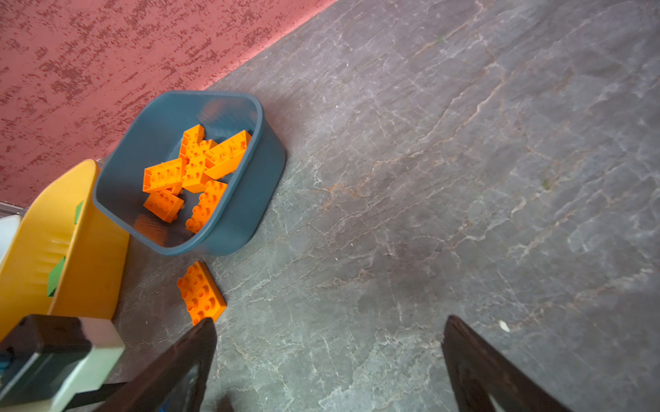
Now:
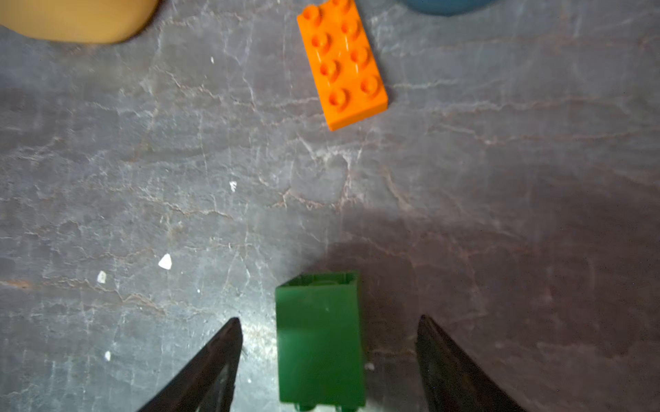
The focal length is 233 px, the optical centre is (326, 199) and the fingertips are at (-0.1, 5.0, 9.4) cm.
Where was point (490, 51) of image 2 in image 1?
[260, 255]
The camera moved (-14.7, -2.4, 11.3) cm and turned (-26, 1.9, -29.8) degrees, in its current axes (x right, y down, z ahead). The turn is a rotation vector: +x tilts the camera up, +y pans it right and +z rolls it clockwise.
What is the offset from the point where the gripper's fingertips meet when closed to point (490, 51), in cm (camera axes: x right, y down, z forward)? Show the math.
Match in image 1: (260, 255)
Lens distortion: small
Corrected for the turn = (260, 255) rotated by (26, -1.9, 29.8) degrees = (258, 108)
Parallax in x = 258 - 490 = -232 px
Pixels from centre = 258 - 326 = -68 px
Depth = (focal length · move right - pixels from centre · move ahead) / parallax = (233 · (-14.7) - (-68) · 11.3) / (-232) = (-3425.1 - (-768.4)) / (-232) = -2656.7 / (-232) = 11.5 cm
Right of the camera ≈ 8.2 cm
Down from the camera ≈ -6.9 cm
Offset = (right, down, depth) - fingertips = (8.2, -6.9, 11.5) - (-0.1, 5.0, 9.4) = (8.3, -11.9, 2.1) cm
If I closed now, would that point be between the fingertips? no
